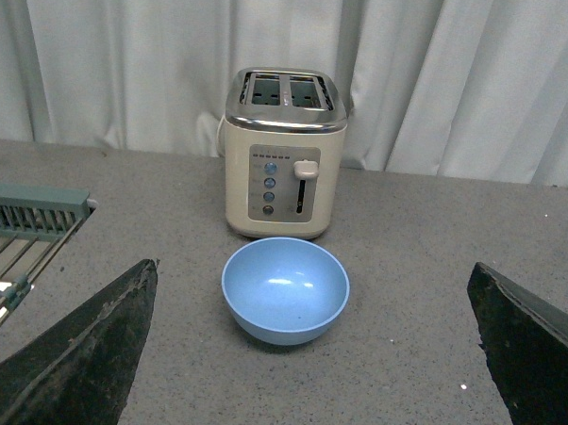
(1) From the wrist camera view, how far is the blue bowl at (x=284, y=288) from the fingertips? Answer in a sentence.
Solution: The gap from the gripper tips to the blue bowl at (x=284, y=288) is around 36.4 centimetres.
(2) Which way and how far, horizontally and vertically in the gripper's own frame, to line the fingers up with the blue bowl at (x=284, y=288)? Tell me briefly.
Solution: You'd move 0.2 centimetres to the right and 25.0 centimetres down.
